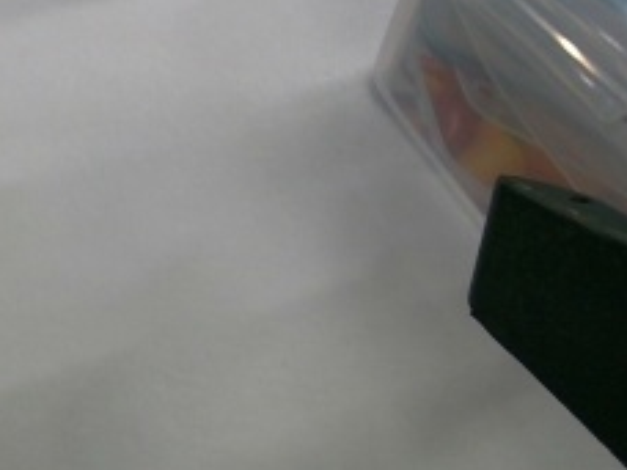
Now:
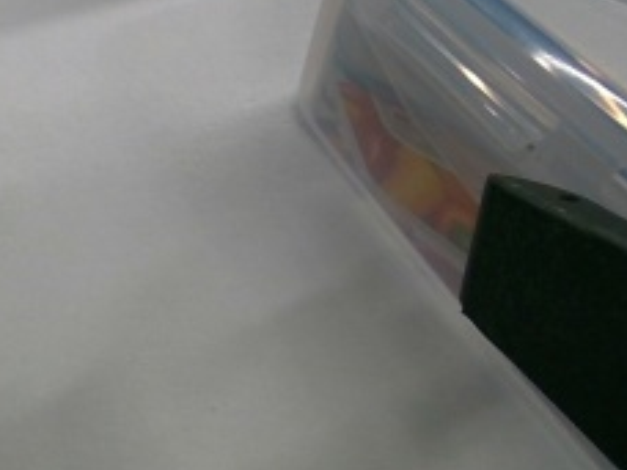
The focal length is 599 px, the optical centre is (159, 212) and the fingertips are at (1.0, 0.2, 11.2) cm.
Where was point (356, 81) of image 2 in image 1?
[439, 54]
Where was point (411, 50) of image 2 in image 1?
[505, 22]
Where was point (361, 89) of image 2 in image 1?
[444, 62]
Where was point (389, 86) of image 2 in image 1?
[475, 59]
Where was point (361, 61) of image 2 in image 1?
[447, 34]
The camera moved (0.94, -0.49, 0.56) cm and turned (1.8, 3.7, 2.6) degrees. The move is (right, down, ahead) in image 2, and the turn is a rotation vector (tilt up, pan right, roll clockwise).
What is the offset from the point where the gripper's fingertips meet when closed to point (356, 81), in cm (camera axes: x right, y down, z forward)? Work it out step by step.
In image 1: (439, 54)
Lens distortion: small
Corrected for the turn = (439, 54) rotated by (-1.8, -3.7, -2.6) degrees = (385, 67)
Shift in x = 385 − 356 = 29 px
Pixels from centre = 385 − 159 = 226 px
Depth = (focal length × move right − pixels from centre × move ahead) / shift = (599 × 0.94 − 226 × 0.56) / 29 = (563.06 − 126.56) / 29 = 436.5 / 29 = 15.1 cm
Right of the camera = (x − centre x) × depth / focal length = (356 − 159) × 15.1 / 599 = 5.0 cm
Down from the camera = (y − centre y) × depth / focal length = (81 − 212) × 15.1 / 599 = -3.3 cm
Offset = (right, down, depth) − fingertips = (5.0, -3.3, 15.1) − (1.0, 0.2, 11.2) = (4.0, -3.5, 3.9) cm
Between the fingers? no
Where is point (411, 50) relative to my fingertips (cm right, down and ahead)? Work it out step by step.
In image 1: (505, 22)
Lens distortion: small
Corrected for the turn = (505, 22) rotated by (-1.8, -3.7, -2.6) degrees = (444, 35)
Shift in x = 444 − 411 = 33 px
Pixels from centre = 444 − 159 = 285 px
Depth = (focal length × move right − pixels from centre × move ahead) / shift = (599 × 0.94 − 285 × 0.56) / 33 = (563.06 − 159.6) / 33 = 403.46 / 33 = 12.2 cm
Right of the camera = (x − centre x) × depth / focal length = (411 − 159) × 12.2 / 599 = 5.1 cm
Down from the camera = (y − centre y) × depth / focal length = (50 − 212) × 12.2 / 599 = -3.3 cm
Offset = (right, down, depth) − fingertips = (5.1, -3.3, 12.2) − (1.0, 0.2, 11.2) = (4.1, -3.5, 1.0) cm
Between the fingers? no
